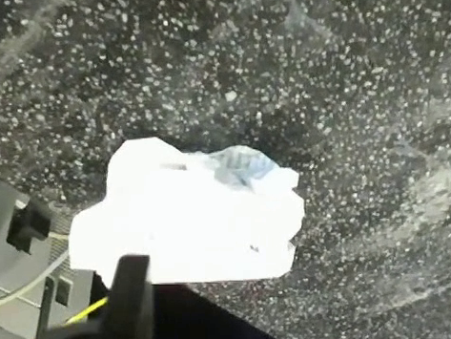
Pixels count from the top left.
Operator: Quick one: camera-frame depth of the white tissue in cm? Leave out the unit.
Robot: 27.4
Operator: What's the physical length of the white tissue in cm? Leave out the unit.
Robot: 9.0
